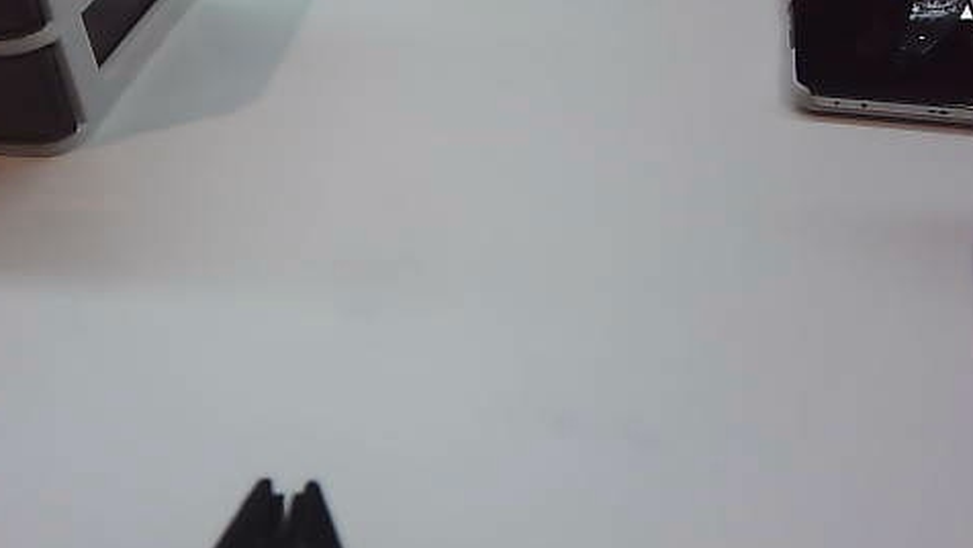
**Which direction, left or right, aligns the end effector with the phone at pixel (x=896, y=25)?**
right

**Would moving the gripper 0.7m in its pointing direction leave it still before the phone at pixel (x=896, y=25)? (yes/no)**
no

